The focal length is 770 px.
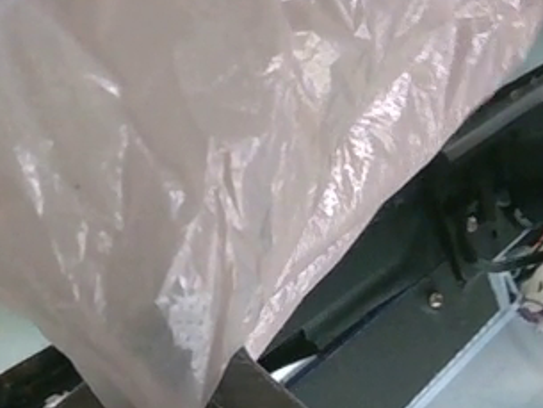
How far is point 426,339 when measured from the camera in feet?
1.541

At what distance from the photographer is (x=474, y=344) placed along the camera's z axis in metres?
0.510

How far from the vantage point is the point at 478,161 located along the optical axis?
516mm

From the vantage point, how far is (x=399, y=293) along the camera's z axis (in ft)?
1.491

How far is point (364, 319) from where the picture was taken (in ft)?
1.412

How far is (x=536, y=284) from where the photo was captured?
1.882 feet

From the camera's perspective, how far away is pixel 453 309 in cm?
49.4

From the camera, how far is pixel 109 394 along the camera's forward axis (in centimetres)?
9.2

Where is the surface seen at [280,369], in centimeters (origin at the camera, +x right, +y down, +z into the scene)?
(0.4, 8.2, 37.8)

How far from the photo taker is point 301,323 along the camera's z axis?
394 mm
